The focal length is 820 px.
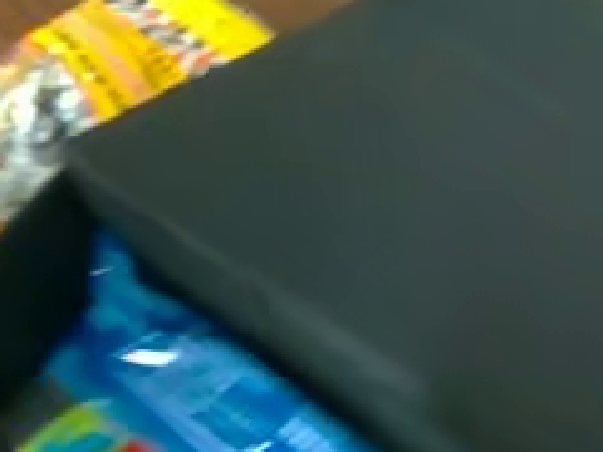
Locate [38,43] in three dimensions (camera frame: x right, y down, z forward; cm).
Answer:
(-10.2, -7.2, 33.1)

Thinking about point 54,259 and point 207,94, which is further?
point 207,94

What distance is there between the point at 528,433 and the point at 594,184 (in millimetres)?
126

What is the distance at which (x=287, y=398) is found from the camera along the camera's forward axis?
251mm

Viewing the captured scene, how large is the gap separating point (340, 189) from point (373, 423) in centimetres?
7.5

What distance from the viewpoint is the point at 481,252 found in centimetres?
25.5

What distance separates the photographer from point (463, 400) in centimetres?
21.2

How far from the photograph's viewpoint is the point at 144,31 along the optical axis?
1.093 ft

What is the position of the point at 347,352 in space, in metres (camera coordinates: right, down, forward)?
(0.013, 0.034, 0.220)

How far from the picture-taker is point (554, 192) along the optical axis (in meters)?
0.29

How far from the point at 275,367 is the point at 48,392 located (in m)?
0.08

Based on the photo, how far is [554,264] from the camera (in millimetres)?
258

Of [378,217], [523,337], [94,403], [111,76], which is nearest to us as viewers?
[523,337]

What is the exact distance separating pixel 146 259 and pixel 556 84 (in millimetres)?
194

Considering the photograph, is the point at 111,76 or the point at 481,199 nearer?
the point at 481,199

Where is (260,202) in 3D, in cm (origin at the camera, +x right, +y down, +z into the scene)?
(-1.2, -0.8, 25.4)

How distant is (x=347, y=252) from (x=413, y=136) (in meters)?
0.07

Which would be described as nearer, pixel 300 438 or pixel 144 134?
pixel 300 438

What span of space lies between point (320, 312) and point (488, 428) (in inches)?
2.14

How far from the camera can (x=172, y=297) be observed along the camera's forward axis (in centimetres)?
26.7

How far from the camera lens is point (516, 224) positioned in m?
0.27

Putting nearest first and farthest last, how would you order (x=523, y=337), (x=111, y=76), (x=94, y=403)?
(x=523, y=337) < (x=94, y=403) < (x=111, y=76)

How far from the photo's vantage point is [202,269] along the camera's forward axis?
0.24m
